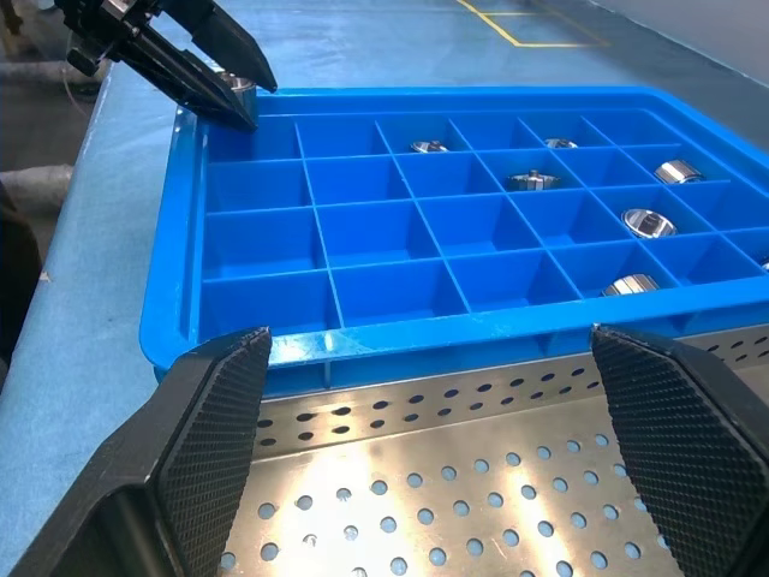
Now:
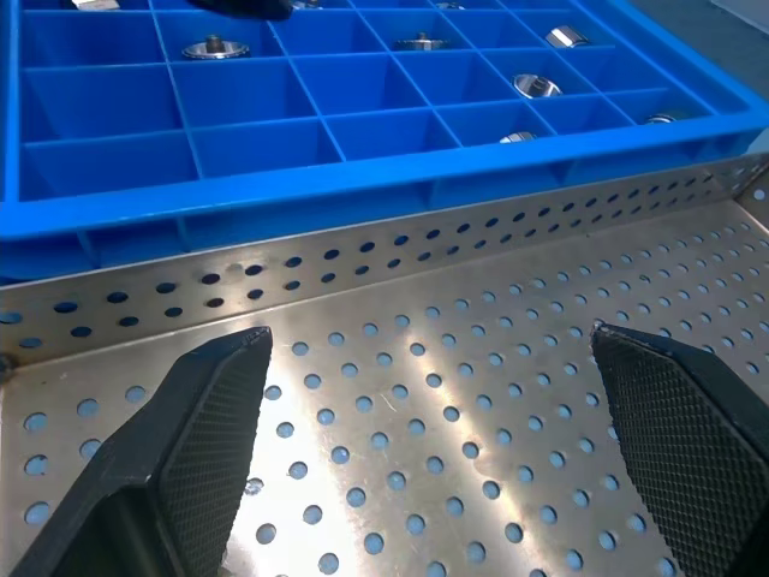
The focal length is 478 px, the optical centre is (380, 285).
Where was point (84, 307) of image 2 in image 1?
hidden
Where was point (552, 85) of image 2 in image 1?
[664, 221]
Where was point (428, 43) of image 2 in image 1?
[540, 182]
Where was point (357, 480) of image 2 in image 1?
out of view
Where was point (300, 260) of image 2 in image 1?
[423, 397]
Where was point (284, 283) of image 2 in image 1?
[404, 415]
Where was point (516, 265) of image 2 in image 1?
hidden
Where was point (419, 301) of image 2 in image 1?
[531, 440]
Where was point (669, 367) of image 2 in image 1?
on the gripper
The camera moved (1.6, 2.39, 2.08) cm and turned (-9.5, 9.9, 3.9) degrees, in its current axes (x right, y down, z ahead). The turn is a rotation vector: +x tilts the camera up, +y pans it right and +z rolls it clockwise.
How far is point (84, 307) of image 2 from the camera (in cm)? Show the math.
In image 1: hidden, so can't triangulate
Depth ≈ 16.4 cm
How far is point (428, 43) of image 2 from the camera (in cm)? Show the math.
In image 1: (540, 182)
Lens distortion: small
With the camera's turn undone = (540, 182) rotated by (9.5, -9.9, -3.9) degrees = (448, 93)
Parallax in y = 93 - 43 = 50 px
Pixels from centre = 93 - 285 = -192 px
Depth = (focal length * move down - pixels from centre * move ahead) / parallax = (478 * 2.39 - (-192) * 2.08) / 50 = (1142.42 - (-399.36)) / 50 = 1541.78 / 50 = 30.8 cm
